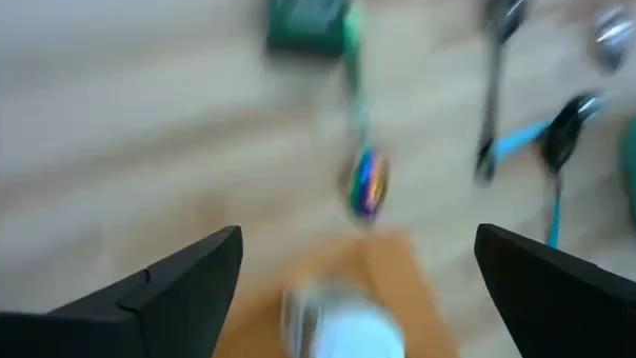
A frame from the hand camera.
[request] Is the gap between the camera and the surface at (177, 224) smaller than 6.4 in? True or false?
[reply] false
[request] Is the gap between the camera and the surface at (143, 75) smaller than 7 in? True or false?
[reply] false
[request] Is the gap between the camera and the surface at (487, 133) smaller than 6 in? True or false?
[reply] false
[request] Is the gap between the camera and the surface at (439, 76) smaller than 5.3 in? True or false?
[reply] false
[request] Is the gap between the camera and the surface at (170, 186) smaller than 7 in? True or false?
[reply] false
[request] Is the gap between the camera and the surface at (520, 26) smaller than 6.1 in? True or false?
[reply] false
